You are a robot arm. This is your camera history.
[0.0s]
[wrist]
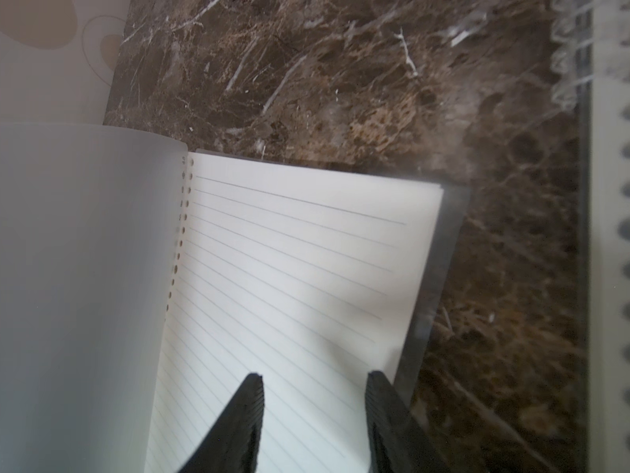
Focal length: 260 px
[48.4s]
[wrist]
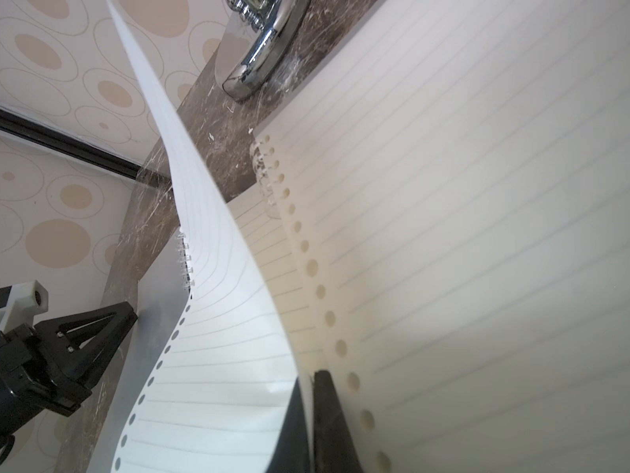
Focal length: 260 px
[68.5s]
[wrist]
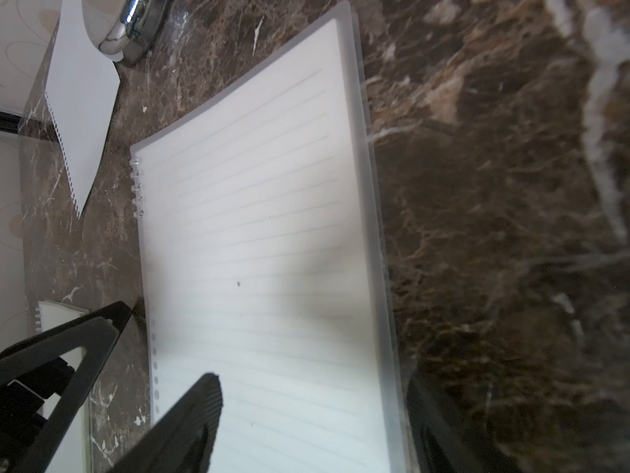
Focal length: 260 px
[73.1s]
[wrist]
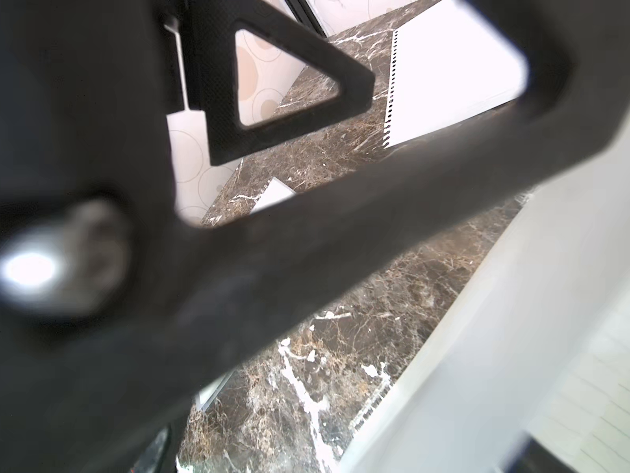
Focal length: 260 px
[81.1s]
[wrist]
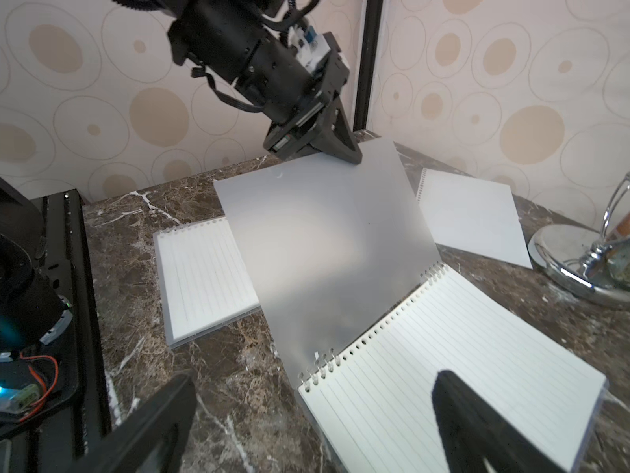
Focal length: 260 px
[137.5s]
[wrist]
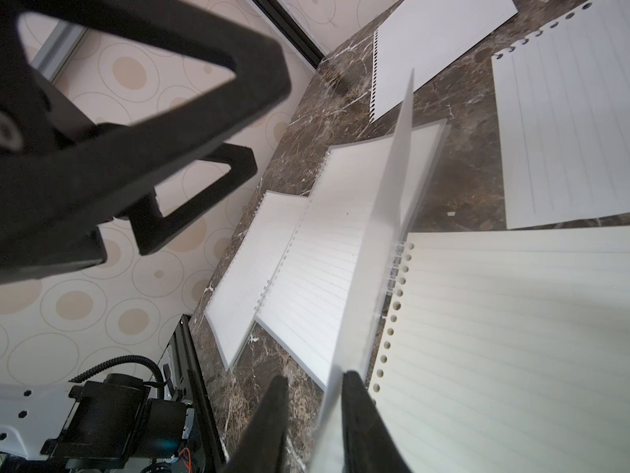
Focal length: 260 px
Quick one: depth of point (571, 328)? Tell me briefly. Depth: 13.4 centimeters.
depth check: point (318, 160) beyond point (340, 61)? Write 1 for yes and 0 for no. 0
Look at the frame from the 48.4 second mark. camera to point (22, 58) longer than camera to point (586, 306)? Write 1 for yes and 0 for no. 1
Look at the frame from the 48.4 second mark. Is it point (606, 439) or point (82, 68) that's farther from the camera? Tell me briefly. Probably point (82, 68).
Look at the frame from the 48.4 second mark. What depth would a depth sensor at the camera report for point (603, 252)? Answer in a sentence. Its depth is about 6.2 centimeters.
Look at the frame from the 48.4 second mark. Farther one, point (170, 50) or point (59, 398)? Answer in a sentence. Point (170, 50) is further away.
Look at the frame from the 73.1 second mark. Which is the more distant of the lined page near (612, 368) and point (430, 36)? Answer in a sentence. That's point (430, 36).
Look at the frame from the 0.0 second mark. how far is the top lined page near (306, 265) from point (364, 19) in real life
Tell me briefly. approx 11.9 centimeters
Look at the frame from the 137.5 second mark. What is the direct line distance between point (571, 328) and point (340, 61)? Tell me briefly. ~61.1 centimeters
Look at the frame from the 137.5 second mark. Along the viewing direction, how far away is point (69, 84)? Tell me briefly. 49.1 centimeters.
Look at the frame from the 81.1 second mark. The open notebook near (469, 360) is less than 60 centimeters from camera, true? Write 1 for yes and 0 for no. 1
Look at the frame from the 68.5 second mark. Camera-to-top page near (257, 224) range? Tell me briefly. 14.3 centimeters, roughly.
